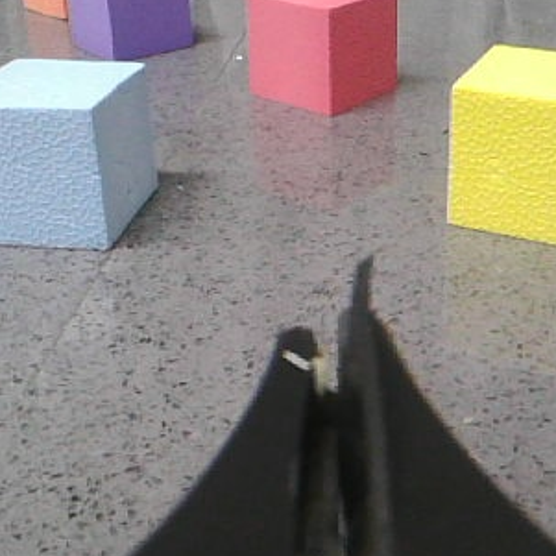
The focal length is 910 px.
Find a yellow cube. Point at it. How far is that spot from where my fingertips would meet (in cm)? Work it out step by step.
Where the fingertips would meet: pixel (340, 394), depth ~ 11.7 cm
Yellow cube: pixel (542, 119), depth ~ 33.5 cm
Forward = object depth - fingertip depth = 33.5 - 11.7 = 21.8 cm
Right of the fingertips ~ 8.0 cm
Down from the fingertips ~ -4.1 cm
Total distance = sqrt(forward**2 + right**2 + down**2) = sqrt(21.8**2 + 8.0**2 + (-4.1)**2) = 23.6 cm
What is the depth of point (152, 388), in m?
0.275
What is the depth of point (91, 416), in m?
0.264
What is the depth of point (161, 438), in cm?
25.5
